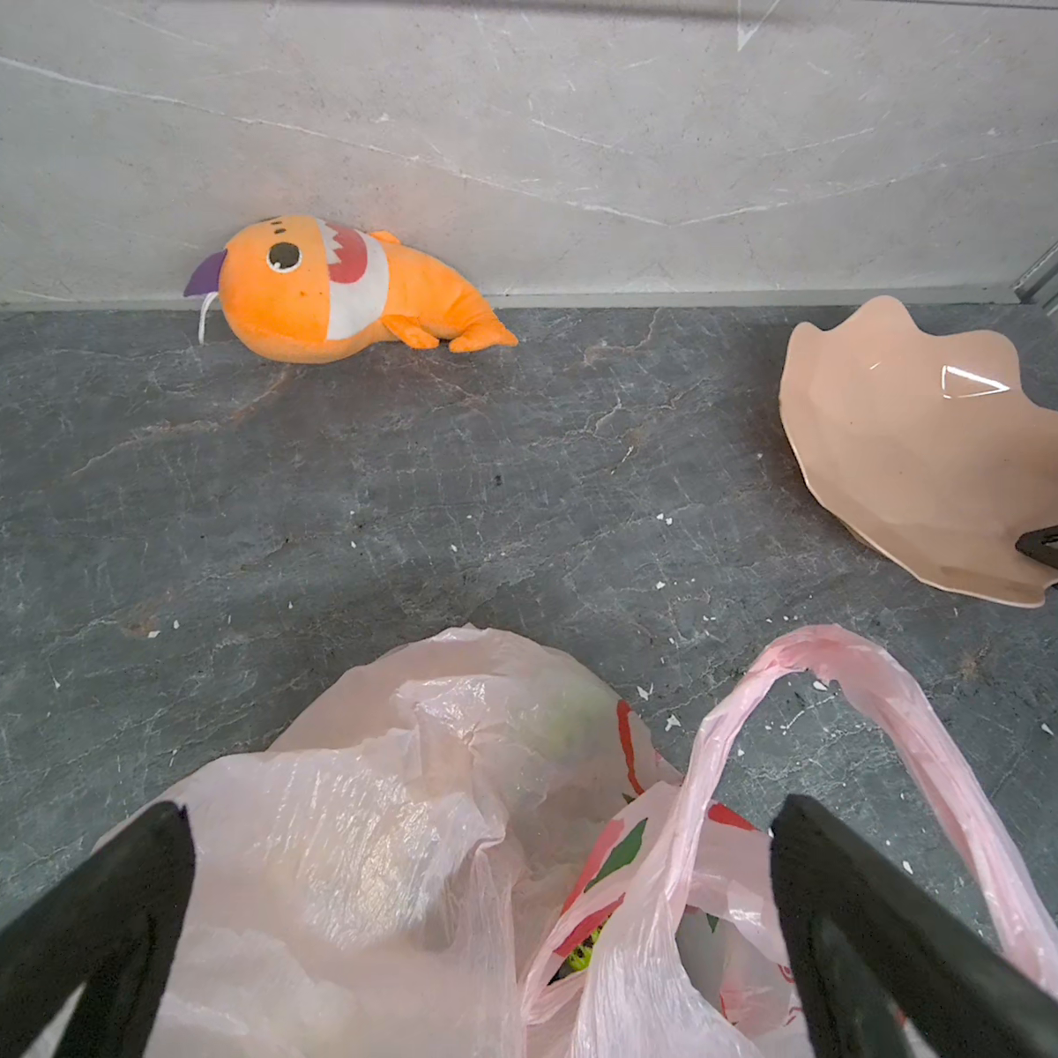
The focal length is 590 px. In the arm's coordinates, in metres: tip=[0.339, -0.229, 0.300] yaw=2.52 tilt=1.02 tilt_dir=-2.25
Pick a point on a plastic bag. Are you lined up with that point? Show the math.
Plastic bag: at (463, 813)
Where the gripper would land if it went straight down: (442, 874)
Offset right in the image ≈ 0.008 m
Offset up in the image ≈ 0.021 m
Image right, in the arm's axes = (cos(yaw), sin(yaw)) = (cos(2.52), sin(2.52)) = (-0.813, 0.582)
Image up, in the arm's axes = (-sin(yaw), cos(yaw)) = (-0.582, -0.813)
Move = offset right × image right + offset up × image up = 0.008 × (-0.813, 0.582) + 0.021 × (-0.582, -0.813) = (-0.019, -0.012) m
New position = tip + move = (0.339, -0.229) + (-0.019, -0.012) = (0.320, -0.241) m
Distance to move = √((-0.019)² + (-0.012)²) = 0.022 m
Lined up (within 0.02 m)? 0.022 ≥ 0.02, so no
